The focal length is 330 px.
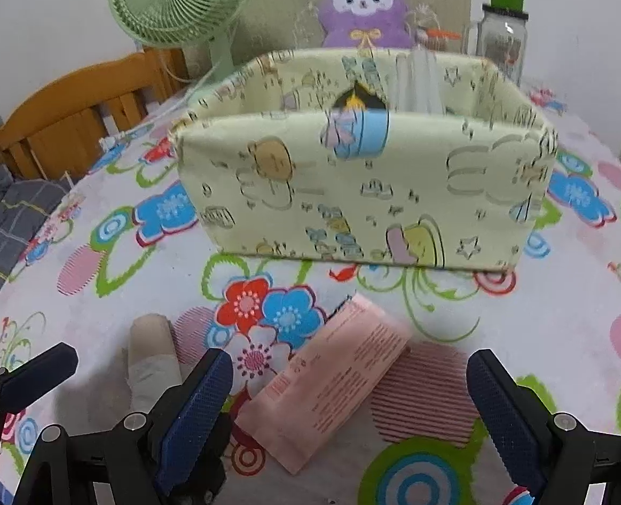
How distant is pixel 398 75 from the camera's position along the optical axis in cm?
18.4

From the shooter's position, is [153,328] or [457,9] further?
[457,9]

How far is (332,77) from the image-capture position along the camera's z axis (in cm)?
24.7

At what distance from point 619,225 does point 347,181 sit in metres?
0.253

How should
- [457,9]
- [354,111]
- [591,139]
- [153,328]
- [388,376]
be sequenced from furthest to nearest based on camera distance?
[457,9], [591,139], [153,328], [388,376], [354,111]

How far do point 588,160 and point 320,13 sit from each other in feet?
1.435

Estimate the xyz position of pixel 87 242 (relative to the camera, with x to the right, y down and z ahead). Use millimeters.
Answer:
(-215, -11, 264)

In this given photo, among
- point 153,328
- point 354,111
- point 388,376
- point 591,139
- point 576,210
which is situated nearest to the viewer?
point 354,111

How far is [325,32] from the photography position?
1.419ft

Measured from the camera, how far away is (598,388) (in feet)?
0.377

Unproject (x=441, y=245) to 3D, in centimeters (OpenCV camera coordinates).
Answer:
(7.1, -0.4, 16.9)

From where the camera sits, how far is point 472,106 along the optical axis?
0.754 ft

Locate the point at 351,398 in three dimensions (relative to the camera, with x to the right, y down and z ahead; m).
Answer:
(0.017, 0.066, 0.137)

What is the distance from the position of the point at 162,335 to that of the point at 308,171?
0.121m

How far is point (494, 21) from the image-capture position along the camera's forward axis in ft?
1.068

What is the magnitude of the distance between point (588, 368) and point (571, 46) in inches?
24.66

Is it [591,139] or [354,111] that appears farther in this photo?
[591,139]

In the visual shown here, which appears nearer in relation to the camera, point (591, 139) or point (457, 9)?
point (591, 139)

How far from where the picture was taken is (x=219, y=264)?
0.716 ft

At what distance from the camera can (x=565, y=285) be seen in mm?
164

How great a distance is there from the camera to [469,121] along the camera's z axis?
0.118 meters

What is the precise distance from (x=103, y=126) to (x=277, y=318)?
2.731ft

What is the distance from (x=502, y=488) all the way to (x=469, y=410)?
4.4cm
